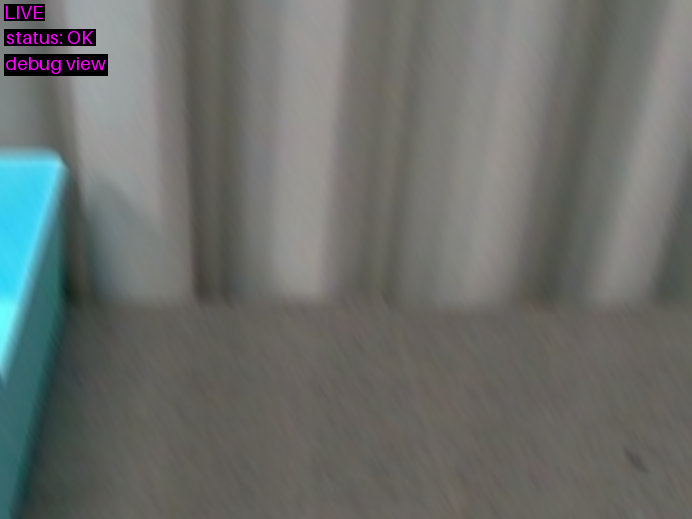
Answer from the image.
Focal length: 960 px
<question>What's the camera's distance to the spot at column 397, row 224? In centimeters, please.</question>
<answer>66 centimetres</answer>
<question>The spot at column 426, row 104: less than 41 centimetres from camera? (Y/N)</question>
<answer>N</answer>
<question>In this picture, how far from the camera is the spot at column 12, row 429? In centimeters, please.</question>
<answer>42 centimetres</answer>
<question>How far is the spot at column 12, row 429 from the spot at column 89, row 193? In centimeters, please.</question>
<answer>21 centimetres</answer>
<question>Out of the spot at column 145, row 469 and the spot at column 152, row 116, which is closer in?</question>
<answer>the spot at column 145, row 469</answer>
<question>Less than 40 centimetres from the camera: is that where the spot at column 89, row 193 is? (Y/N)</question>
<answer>N</answer>
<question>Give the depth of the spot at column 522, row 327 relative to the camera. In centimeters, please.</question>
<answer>63 centimetres</answer>
